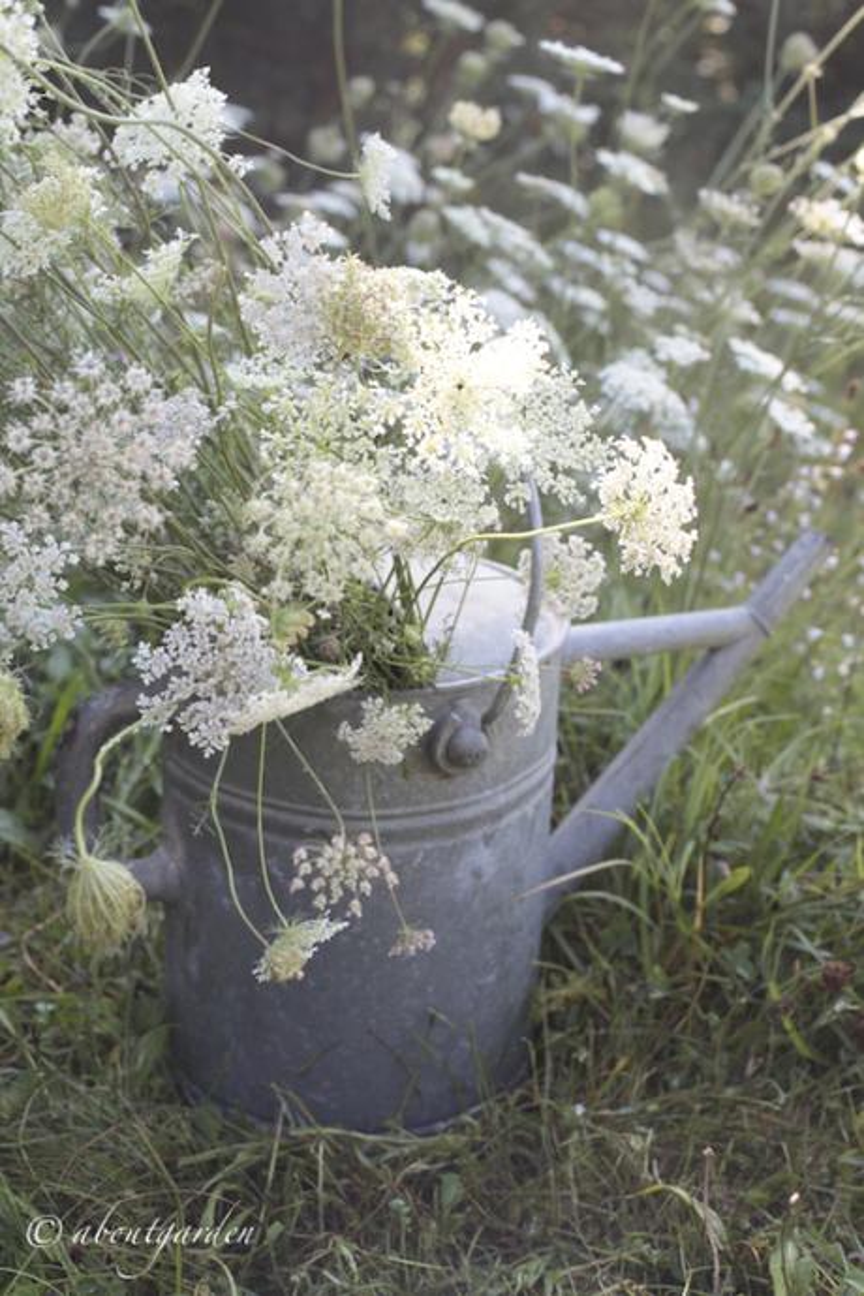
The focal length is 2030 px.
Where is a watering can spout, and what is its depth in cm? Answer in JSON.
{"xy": [678, 705], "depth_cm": 128.0}
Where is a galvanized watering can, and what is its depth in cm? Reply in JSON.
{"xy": [436, 855], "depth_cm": 110.3}
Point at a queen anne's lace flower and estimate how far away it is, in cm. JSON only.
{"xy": [207, 667], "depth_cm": 91.7}
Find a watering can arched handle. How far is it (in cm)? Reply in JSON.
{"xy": [472, 729], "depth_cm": 104.7}
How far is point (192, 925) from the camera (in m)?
1.152
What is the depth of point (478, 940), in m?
1.154
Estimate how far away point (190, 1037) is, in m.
1.191
